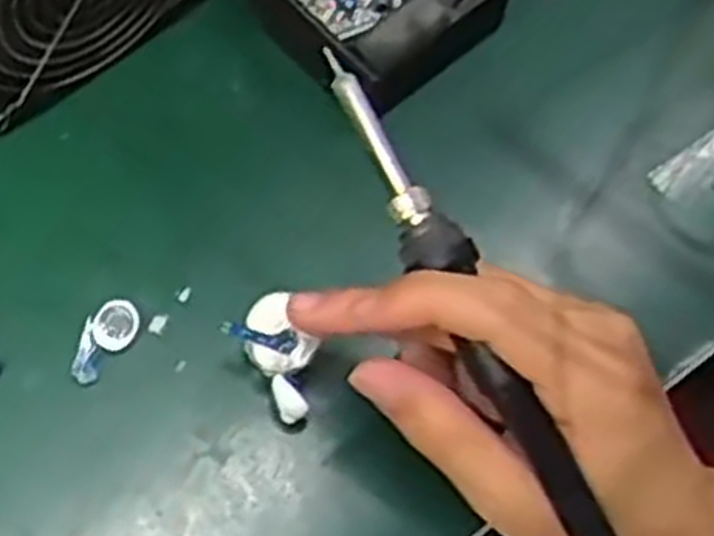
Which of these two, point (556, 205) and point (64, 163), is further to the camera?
point (556, 205)

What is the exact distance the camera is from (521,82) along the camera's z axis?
58.9 centimetres

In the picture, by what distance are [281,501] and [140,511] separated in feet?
0.164

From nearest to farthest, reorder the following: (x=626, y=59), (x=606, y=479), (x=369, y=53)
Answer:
(x=606, y=479) → (x=369, y=53) → (x=626, y=59)

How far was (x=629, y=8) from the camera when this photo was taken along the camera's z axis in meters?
0.535

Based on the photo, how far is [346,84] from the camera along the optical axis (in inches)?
13.63

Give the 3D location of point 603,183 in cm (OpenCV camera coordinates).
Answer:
(12.7, -4.4, 60.4)

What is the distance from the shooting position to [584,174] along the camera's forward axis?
60.5 centimetres

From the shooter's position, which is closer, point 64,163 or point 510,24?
point 64,163

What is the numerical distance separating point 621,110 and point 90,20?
0.284 m

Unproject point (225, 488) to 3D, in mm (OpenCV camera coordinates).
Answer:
(-47, 79, 378)

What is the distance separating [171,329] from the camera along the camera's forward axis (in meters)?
0.400

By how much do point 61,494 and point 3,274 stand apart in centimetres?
8.8

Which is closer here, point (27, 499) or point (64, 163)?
point (27, 499)

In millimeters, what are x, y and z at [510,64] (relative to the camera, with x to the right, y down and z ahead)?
(77, -105, 586)

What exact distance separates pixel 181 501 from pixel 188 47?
0.629 ft

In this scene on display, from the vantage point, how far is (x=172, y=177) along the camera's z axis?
16.85 inches

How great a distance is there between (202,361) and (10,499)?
8.6cm

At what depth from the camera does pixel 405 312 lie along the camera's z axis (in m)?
0.322

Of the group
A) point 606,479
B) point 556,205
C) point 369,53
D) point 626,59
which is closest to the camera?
point 606,479

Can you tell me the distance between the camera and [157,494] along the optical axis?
1.233ft

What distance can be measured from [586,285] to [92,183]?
0.322 meters

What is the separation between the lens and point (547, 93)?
1.924 feet
